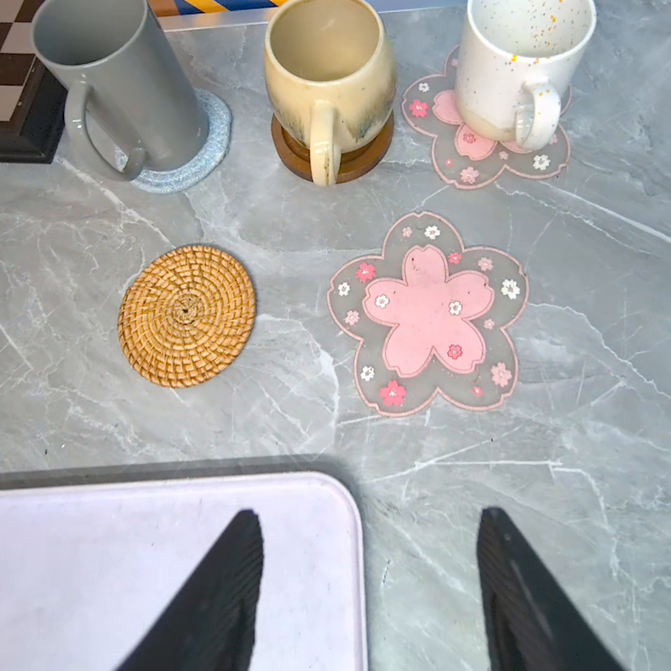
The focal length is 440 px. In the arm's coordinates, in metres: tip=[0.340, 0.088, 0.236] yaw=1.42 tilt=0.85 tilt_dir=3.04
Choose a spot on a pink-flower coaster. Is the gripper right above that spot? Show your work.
Pink-flower coaster: at (430, 301)
Spot straight below the gripper: (393, 492)
Offset right in the picture ≈ 0.031 m
Offset up in the picture ≈ 0.127 m
Picture right, in the arm's axes = (cos(yaw), sin(yaw)) = (cos(1.42), sin(1.42)) = (0.150, 0.989)
Picture up, in the arm's axes = (-sin(yaw), cos(yaw)) = (-0.989, 0.150)
Move = offset right * picture right + offset up * picture up = 0.031 * (0.150, 0.989) + 0.127 * (-0.989, 0.150) = (-0.121, 0.050) m
New position = tip + move = (0.340, 0.088) + (-0.121, 0.050) = (0.219, 0.138) m
Length of the move = sqrt((-0.121)^2 + 0.050^2) = 0.131 m
Lined up (within 0.02 m)? 0.131 >= 0.02, so no
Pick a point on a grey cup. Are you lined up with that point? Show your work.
Grey cup: at (130, 105)
Spot straight below the gripper: (393, 492)
Offset right in the picture ≈ -0.184 m
Offset up in the picture ≈ 0.241 m
Picture right, in the arm's axes = (cos(yaw), sin(yaw)) = (cos(1.42), sin(1.42)) = (0.150, 0.989)
Picture up, in the arm's axes = (-sin(yaw), cos(yaw)) = (-0.989, 0.150)
Move = offset right * picture right + offset up * picture up = -0.184 * (0.150, 0.989) + 0.241 * (-0.989, 0.150) = (-0.266, -0.146) m
New position = tip + move = (0.340, 0.088) + (-0.266, -0.146) = (0.074, -0.058) m
Length of the move = sqrt((-0.266)^2 + (-0.146)^2) = 0.303 m
Lined up (within 0.02 m)? 0.303 >= 0.02, so no
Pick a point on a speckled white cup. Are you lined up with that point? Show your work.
Speckled white cup: at (531, 6)
Spot straight below the gripper: (393, 492)
Offset right in the picture ≈ 0.117 m
Offset up in the picture ≈ 0.331 m
Picture right, in the arm's axes = (cos(yaw), sin(yaw)) = (cos(1.42), sin(1.42)) = (0.150, 0.989)
Picture up, in the arm's axes = (-sin(yaw), cos(yaw)) = (-0.989, 0.150)
Move = offset right * picture right + offset up * picture up = 0.117 * (0.150, 0.989) + 0.331 * (-0.989, 0.150) = (-0.310, 0.165) m
New position = tip + move = (0.340, 0.088) + (-0.310, 0.165) = (0.030, 0.253) m
Length of the move = sqrt((-0.310)^2 + 0.165^2) = 0.351 m
Lined up (within 0.02 m)? 0.351 >= 0.02, so no
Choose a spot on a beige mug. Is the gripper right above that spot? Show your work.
Beige mug: at (328, 51)
Spot straight below the gripper: (393, 492)
Offset right in the picture ≈ -0.046 m
Offset up in the picture ≈ 0.307 m
Picture right, in the arm's axes = (cos(yaw), sin(yaw)) = (cos(1.42), sin(1.42)) = (0.150, 0.989)
Picture up, in the arm's axes = (-sin(yaw), cos(yaw)) = (-0.989, 0.150)
Move = offset right * picture right + offset up * picture up = -0.046 * (0.150, 0.989) + 0.307 * (-0.989, 0.150) = (-0.311, 0.001) m
New position = tip + move = (0.340, 0.088) + (-0.311, 0.001) = (0.029, 0.089) m
Length of the move = sqrt((-0.311)^2 + 0.001^2) = 0.311 m
Lined up (within 0.02 m)? 0.311 >= 0.02, so no
